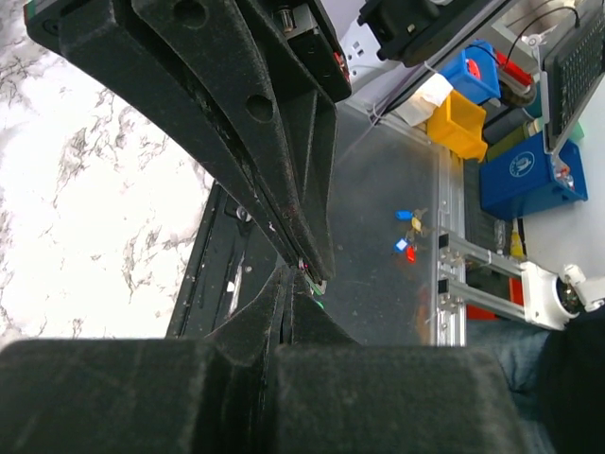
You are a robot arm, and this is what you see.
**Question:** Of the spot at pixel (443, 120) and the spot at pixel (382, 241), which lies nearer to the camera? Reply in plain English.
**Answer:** It's the spot at pixel (382, 241).

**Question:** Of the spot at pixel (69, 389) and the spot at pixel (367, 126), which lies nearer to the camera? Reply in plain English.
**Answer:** It's the spot at pixel (69, 389).

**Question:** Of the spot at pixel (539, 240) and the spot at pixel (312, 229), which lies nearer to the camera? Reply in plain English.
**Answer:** It's the spot at pixel (312, 229).

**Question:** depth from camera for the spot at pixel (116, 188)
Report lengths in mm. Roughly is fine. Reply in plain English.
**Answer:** About 558 mm.

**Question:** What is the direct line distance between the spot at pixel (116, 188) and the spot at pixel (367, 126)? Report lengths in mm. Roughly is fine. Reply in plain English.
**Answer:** Around 561 mm.

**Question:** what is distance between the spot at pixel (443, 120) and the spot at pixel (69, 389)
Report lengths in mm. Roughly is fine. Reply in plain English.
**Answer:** Somewhere around 995 mm.

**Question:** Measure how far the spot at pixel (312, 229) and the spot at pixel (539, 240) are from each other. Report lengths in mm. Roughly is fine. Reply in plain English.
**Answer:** They're about 2652 mm apart.

